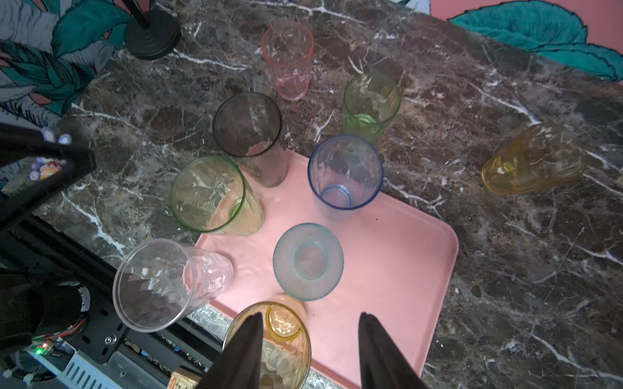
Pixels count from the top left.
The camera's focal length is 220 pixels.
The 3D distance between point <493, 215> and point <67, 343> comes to 71.3 cm.
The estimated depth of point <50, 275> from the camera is 34.6 cm.
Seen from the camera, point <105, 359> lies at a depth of 32.6 cm.
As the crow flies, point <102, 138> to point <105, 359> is 36.2 cm.
